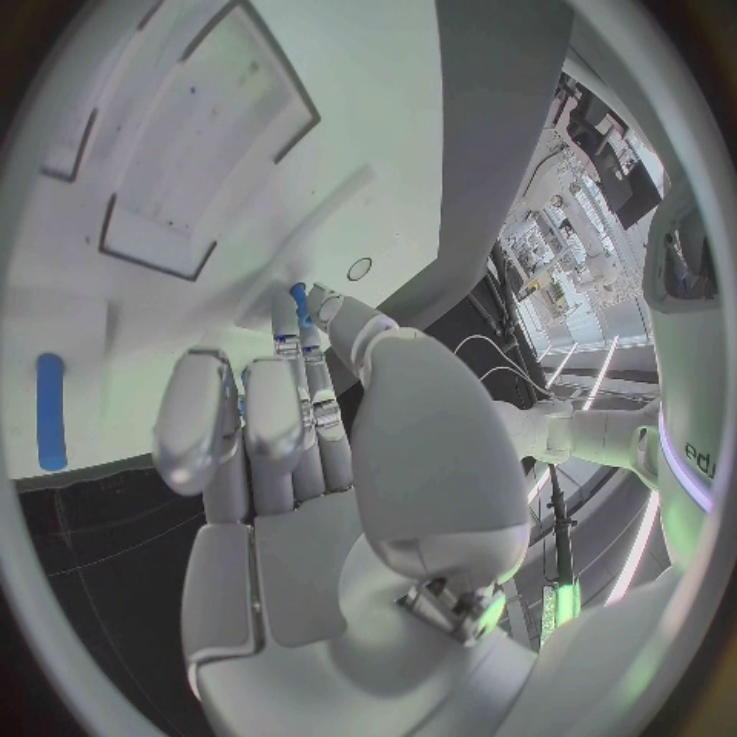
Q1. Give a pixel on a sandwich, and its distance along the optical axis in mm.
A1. I don't see the sandwich anywhere in the frame.

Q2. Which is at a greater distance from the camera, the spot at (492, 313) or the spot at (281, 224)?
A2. The spot at (492, 313) is farther.

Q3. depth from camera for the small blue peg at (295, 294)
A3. Looks like 128 mm.

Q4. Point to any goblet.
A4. I can't tell, because I don't see any goblet.

